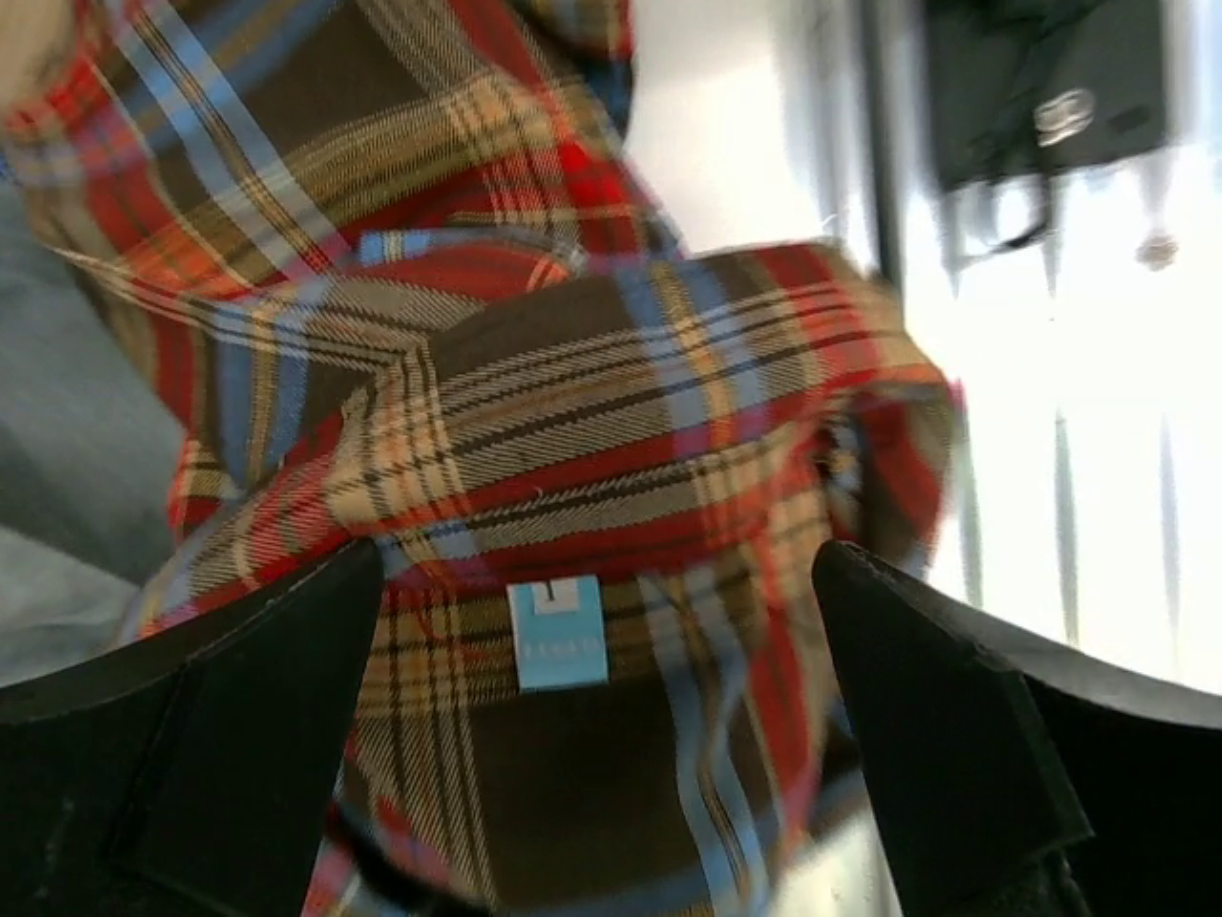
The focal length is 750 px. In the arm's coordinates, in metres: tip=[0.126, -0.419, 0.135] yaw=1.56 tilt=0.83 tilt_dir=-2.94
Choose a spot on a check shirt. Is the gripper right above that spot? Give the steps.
Check shirt: at (363, 230)
Going straight down, the gripper lands at: (609, 558)
Error right in the picture ≈ -0.073 m
Error up in the picture ≈ 0.076 m
Picture right, in the arm's axes = (cos(yaw), sin(yaw)) = (cos(1.56), sin(1.56)) = (0.011, 1.000)
Picture up, in the arm's axes = (-sin(yaw), cos(yaw)) = (-1.000, 0.011)
Move = error right · picture right + error up · picture up = -0.073 · (0.011, 1.000) + 0.076 · (-1.000, 0.011) = (-0.077, -0.072) m
Target = tip + move = (0.126, -0.419) + (-0.077, -0.072) = (0.049, -0.491) m
Distance to move = √((-0.077)² + (-0.072)²) = 0.105 m
Lined up (within 0.02 m)? 0.105 ≥ 0.02, so no
